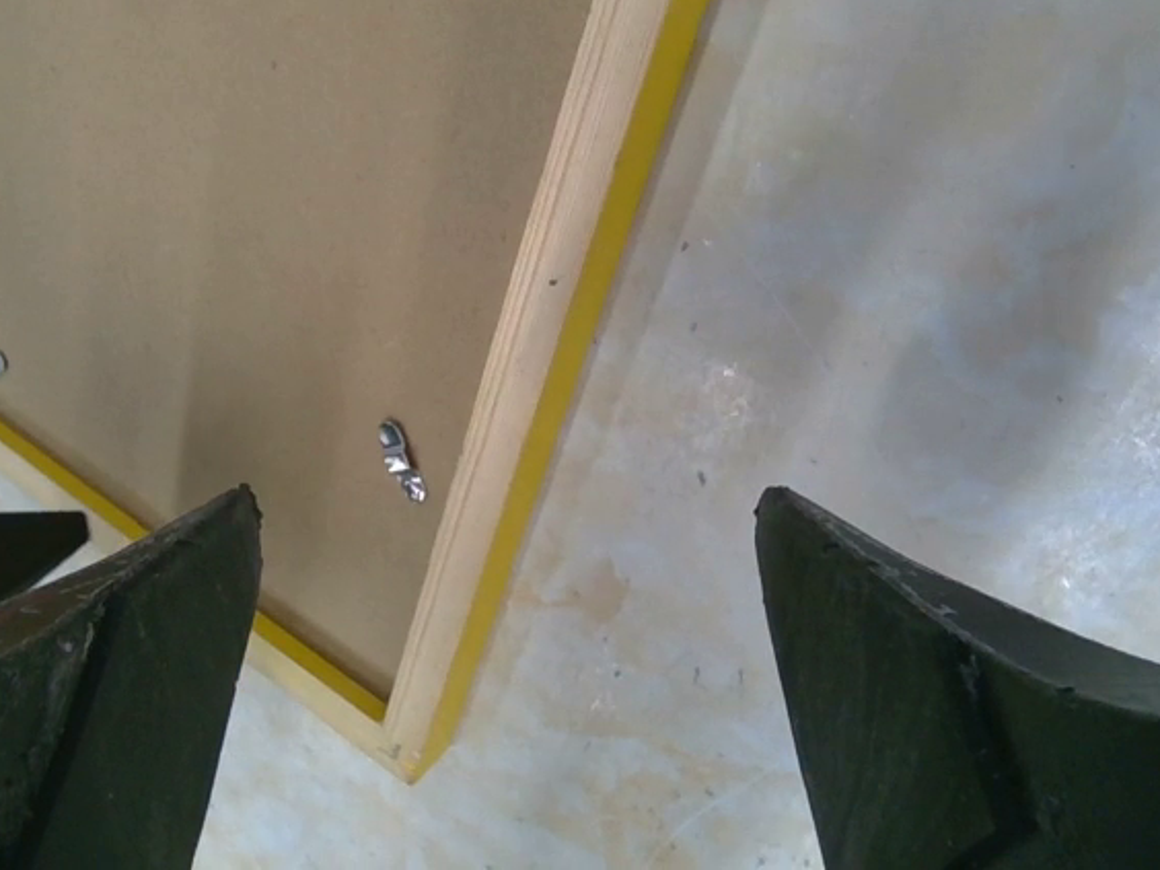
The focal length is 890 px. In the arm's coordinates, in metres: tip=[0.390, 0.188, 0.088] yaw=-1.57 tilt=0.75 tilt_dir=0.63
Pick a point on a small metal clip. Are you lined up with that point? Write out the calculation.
Small metal clip: at (395, 449)
Going straight down, the gripper lands at: (659, 398)
Gap right in the picture ≈ -0.071 m
Gap up in the picture ≈ -0.024 m
Picture right, in the arm's axes = (cos(yaw), sin(yaw)) = (cos(-1.57), sin(-1.57)) = (0.001, -1.000)
Picture up, in the arm's axes = (-sin(yaw), cos(yaw)) = (1.000, 0.001)
Move = gap right * picture right + gap up * picture up = -0.071 * (0.001, -1.000) + (-0.024) * (1.000, 0.001) = (-0.024, 0.071) m
Goal = tip + move = (0.390, 0.188) + (-0.024, 0.071) = (0.366, 0.259) m
Length of the move = sqrt((-0.024)^2 + 0.071^2) = 0.075 m
Lined up (within 0.02 m)? 0.075 >= 0.02, so no
